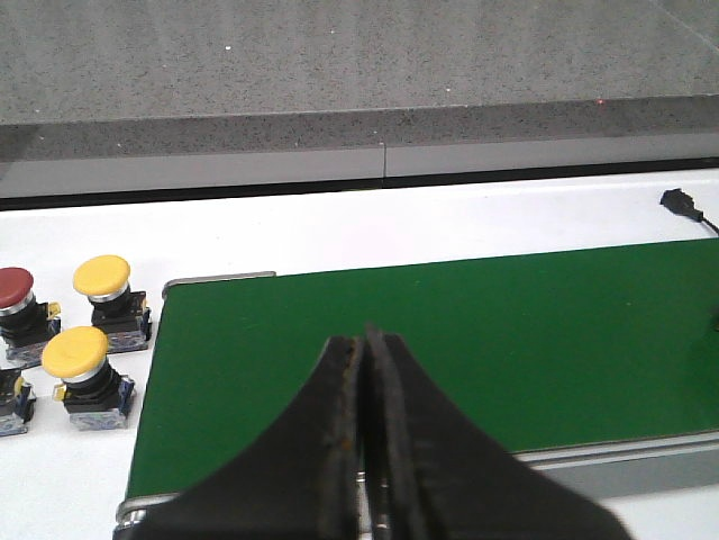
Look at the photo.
Distance from the point at (x=402, y=120) to the point at (x=125, y=123) (cm)?
Between the point at (x=125, y=123) and the point at (x=402, y=120), the distance is 26.0 cm.
How far does the point at (x=30, y=367) lie from the point of view of this shot (cm)?
From where the picture was taken, the point at (x=30, y=367) is about 42.0 cm away.
How far away does the point at (x=357, y=502) sit from the point where this was shot (cm)?
The camera depth at the point at (x=357, y=502) is 7.7 cm.
